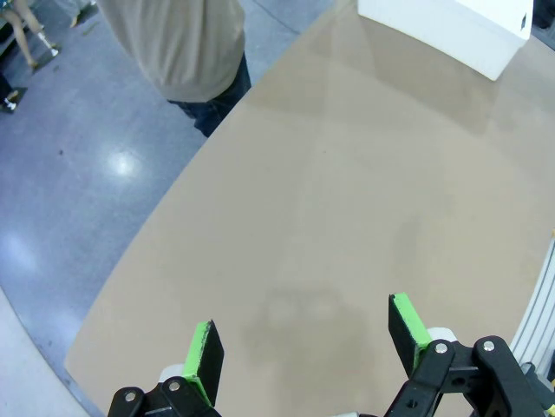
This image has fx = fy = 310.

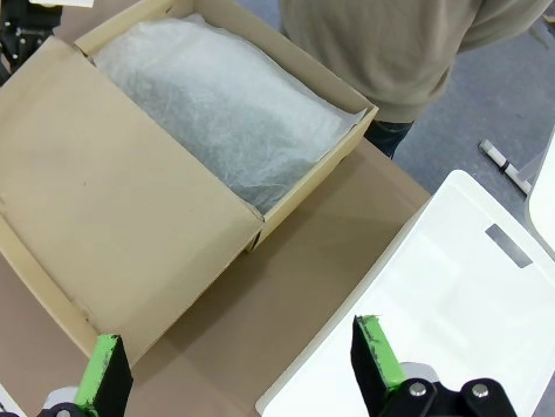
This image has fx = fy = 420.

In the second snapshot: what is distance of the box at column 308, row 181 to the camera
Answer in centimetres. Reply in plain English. Relative to the camera, the box at column 308, row 181 sits at a depth of 45.4 centimeters.
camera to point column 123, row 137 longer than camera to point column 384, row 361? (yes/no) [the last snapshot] Yes.
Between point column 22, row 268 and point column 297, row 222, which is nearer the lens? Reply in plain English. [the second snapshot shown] Between point column 297, row 222 and point column 22, row 268, the one closer to the camera is point column 22, row 268.
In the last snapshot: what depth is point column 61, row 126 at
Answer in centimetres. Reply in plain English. Point column 61, row 126 sits 44.7 centimeters from the camera.
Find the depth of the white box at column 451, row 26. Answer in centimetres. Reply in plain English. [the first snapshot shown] The depth at the white box at column 451, row 26 is 44.9 centimeters.
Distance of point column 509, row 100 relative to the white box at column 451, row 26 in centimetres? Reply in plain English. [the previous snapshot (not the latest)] Measured point to point, the white box at column 451, row 26 and point column 509, row 100 are 18.8 centimeters apart.
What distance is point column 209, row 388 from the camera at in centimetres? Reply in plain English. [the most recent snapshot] In camera coordinates, point column 209, row 388 has a depth of 45.7 centimeters.
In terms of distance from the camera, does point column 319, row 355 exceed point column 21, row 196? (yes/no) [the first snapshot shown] No.
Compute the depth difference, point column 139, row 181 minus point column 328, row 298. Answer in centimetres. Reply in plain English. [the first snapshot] Relative to the camera, point column 139, row 181 is deeper than point column 328, row 298 by 113.4 centimeters.
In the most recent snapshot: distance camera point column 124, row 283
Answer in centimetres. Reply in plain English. The distance from the camera to point column 124, row 283 comes out to 41.7 centimeters.
